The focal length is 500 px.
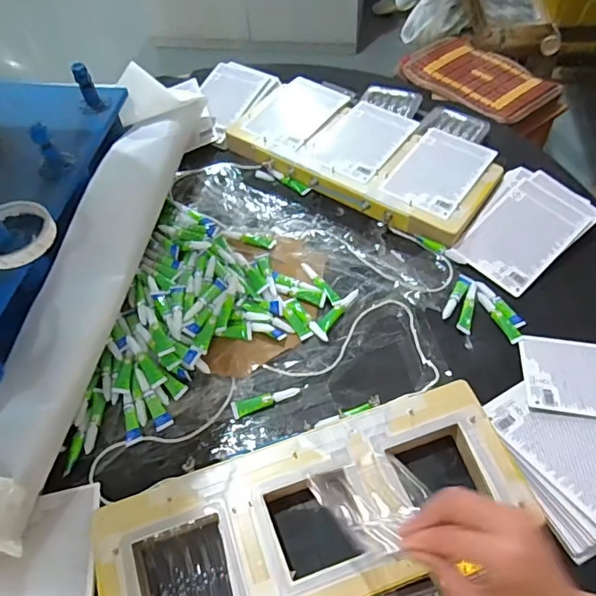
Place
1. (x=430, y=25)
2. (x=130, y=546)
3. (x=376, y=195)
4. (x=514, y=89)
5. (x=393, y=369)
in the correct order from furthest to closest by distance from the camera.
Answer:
(x=430, y=25) > (x=514, y=89) > (x=376, y=195) > (x=393, y=369) > (x=130, y=546)

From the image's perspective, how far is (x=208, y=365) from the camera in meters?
0.622

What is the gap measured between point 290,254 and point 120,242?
230 mm

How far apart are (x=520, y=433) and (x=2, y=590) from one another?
0.550 m

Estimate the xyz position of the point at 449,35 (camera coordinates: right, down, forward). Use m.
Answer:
(0.415, -0.717, 1.401)

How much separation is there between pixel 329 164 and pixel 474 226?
238 mm

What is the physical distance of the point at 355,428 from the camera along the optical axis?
0.536 metres

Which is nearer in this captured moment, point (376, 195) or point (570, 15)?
point (376, 195)

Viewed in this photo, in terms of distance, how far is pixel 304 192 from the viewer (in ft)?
2.643

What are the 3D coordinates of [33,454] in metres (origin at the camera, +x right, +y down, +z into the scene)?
(-0.272, 0.162, 0.513)

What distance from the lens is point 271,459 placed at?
51.9 cm

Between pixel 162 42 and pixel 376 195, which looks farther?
pixel 162 42

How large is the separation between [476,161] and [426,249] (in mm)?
171

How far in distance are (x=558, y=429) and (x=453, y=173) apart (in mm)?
402

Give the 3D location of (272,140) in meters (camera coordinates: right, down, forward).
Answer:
(-0.041, -0.256, 0.833)

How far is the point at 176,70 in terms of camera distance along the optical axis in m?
2.624

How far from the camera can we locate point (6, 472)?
486mm

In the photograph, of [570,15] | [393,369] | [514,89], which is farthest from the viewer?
[570,15]

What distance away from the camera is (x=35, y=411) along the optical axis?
0.530 meters

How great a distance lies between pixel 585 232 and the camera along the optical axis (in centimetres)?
70.1

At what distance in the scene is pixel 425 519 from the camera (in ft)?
1.098

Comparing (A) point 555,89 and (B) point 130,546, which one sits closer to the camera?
(B) point 130,546

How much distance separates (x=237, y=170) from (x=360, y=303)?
0.330 m
